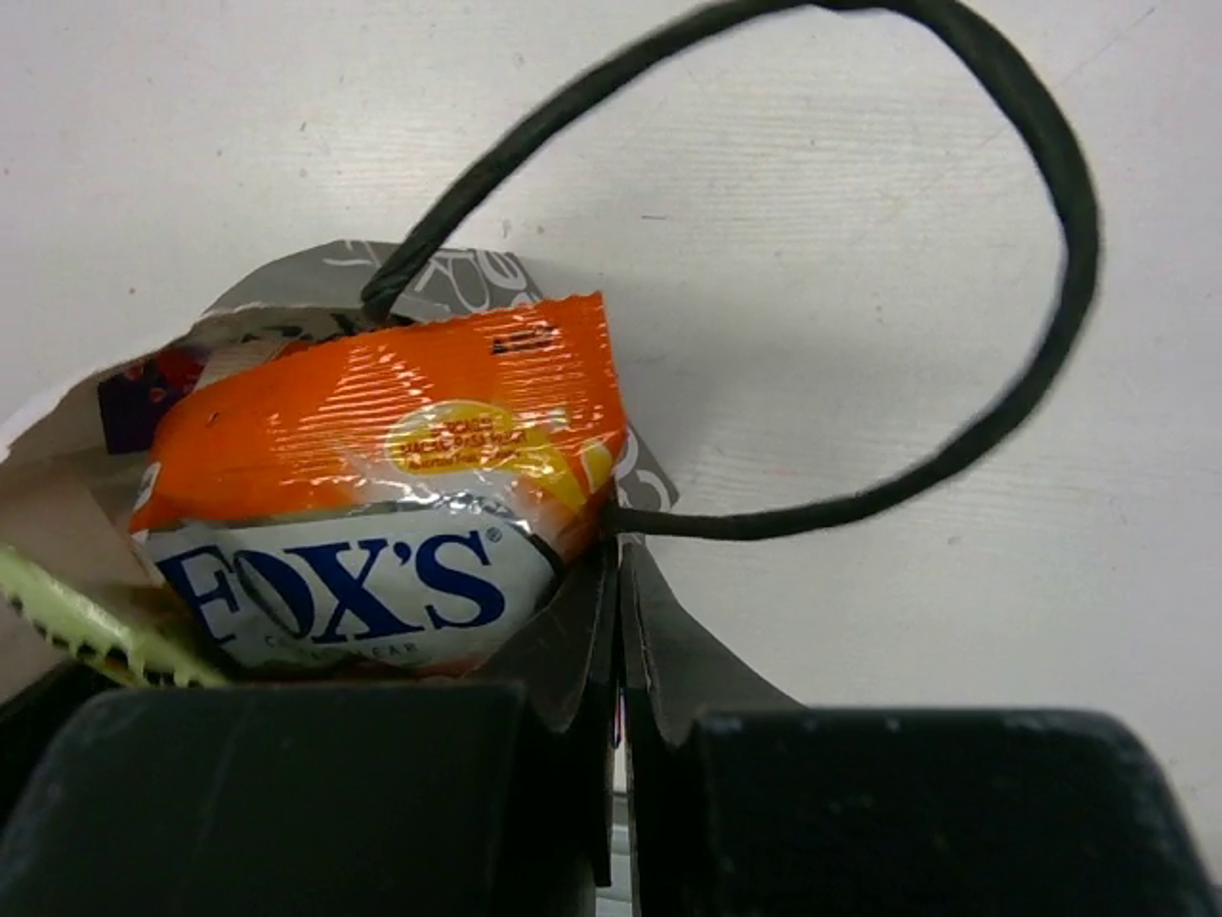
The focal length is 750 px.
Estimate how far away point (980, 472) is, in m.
0.303
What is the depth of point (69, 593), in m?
0.115
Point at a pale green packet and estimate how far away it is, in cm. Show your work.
Position in the image: (128, 631)
Edge pixels: (99, 669), (122, 586)
Size in the image = sqrt((122 - 99)^2 + (669 - 586)^2) = 86 px
Physical size ≈ 1.4 cm
Depth = focal length * physical size / size in the image = 750 * 1.4 / 86 = 12.2 cm
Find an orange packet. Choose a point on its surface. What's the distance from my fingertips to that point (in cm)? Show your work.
Where the fingertips would meet: at (619, 561), depth ≈ 14.9 cm
Orange packet: at (379, 495), depth ≈ 11.5 cm
Forward = object depth - fingertip depth = 11.5 - 14.9 = -3.4 cm
Right of the fingertips ≈ -3.7 cm
Down from the fingertips ≈ -1.4 cm
Distance = sqrt(forward^2 + right^2 + down^2) = sqrt((-3.4)^2 + (-3.7)^2 + (-1.4)^2) = 5.2 cm
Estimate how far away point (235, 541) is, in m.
0.118
